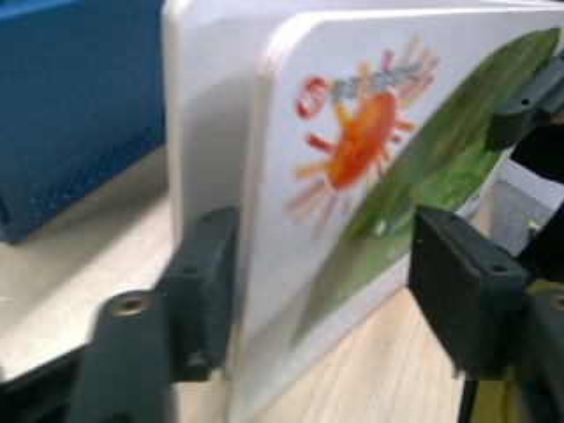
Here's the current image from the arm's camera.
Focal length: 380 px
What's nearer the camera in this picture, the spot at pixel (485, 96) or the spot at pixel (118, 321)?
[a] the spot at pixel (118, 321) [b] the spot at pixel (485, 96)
[a]

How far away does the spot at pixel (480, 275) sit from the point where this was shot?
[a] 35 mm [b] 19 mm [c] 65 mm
[c]

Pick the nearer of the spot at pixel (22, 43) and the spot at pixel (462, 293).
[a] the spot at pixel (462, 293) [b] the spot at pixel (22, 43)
[a]

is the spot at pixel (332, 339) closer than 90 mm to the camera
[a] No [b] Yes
[a]

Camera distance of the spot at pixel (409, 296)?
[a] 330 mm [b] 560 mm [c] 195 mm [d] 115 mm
[c]

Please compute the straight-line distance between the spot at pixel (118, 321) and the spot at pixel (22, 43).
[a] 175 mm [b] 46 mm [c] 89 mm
[c]

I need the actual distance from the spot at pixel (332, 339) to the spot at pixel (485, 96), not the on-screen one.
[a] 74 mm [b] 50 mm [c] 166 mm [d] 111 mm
[d]

